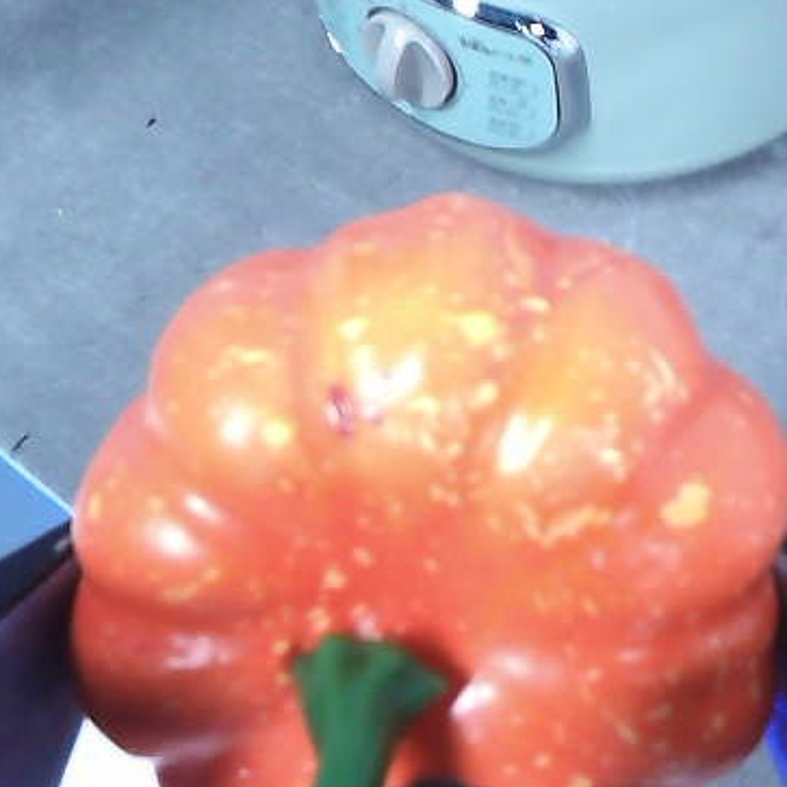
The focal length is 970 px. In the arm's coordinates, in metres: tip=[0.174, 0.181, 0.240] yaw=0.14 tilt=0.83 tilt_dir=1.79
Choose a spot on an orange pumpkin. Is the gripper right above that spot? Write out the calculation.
Orange pumpkin: pixel (439, 519)
Spot straight below the gripper: (421, 530)
Error right in the image ~ 0.005 m
Error up in the image ~ -0.010 m
Image right, in the arm's axes = (cos(yaw), sin(yaw)) = (cos(0.14), sin(0.14)) = (0.990, 0.140)
Image up, in the arm's axes = (-sin(yaw), cos(yaw)) = (-0.140, 0.990)
Move = error right * image right + error up * image up = 0.005 * (0.990, 0.140) + (-0.010) * (-0.140, 0.990) = (0.006, -0.009) m
Target = tip + move = (0.174, 0.181) + (0.006, -0.009) = (0.180, 0.172) m
Distance to move = sqrt(0.006**2 + (-0.009)**2) = 0.011 m
Lined up (within 0.02 m)? 0.011 < 0.02, so yes
